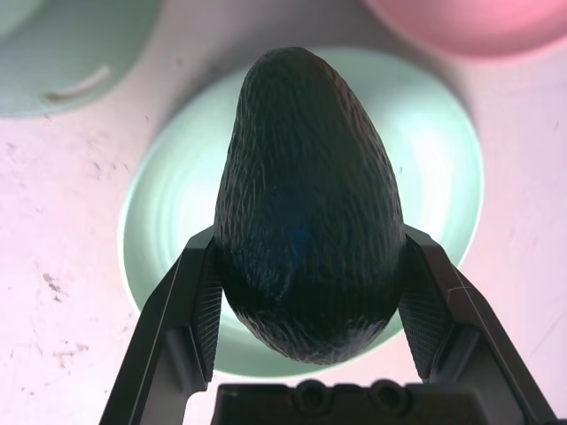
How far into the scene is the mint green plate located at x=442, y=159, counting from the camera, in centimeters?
The mint green plate located at x=442, y=159 sits 18 cm from the camera.

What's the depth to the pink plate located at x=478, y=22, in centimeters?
Seen from the camera, the pink plate located at x=478, y=22 lies at a depth of 15 cm.

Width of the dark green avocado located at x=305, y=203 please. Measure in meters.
The width across the dark green avocado located at x=305, y=203 works out to 0.05 m.

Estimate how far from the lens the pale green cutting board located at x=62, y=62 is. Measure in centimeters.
The pale green cutting board located at x=62, y=62 is at a depth of 13 cm.

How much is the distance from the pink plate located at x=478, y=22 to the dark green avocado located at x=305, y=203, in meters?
The estimated distance from the dark green avocado located at x=305, y=203 to the pink plate located at x=478, y=22 is 0.13 m.

